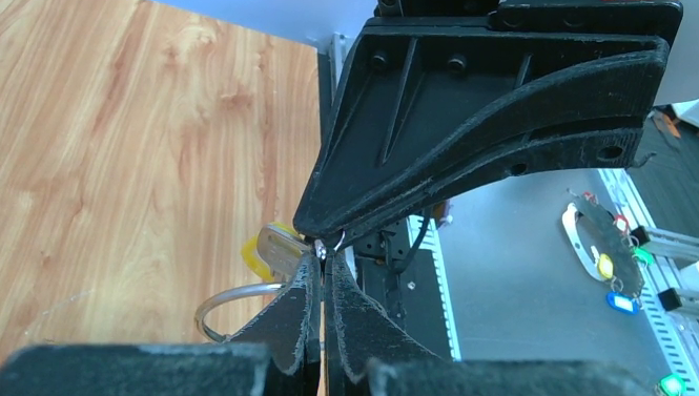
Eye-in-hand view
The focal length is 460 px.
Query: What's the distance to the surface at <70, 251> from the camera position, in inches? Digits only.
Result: 15.4
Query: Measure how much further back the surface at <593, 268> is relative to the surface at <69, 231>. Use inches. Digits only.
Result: 10.4
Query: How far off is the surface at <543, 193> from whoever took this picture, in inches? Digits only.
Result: 28.6
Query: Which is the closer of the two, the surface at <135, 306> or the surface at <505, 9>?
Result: surface at <505, 9>
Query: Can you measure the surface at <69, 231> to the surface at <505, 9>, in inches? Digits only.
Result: 16.0
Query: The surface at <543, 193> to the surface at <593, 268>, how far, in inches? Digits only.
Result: 5.2
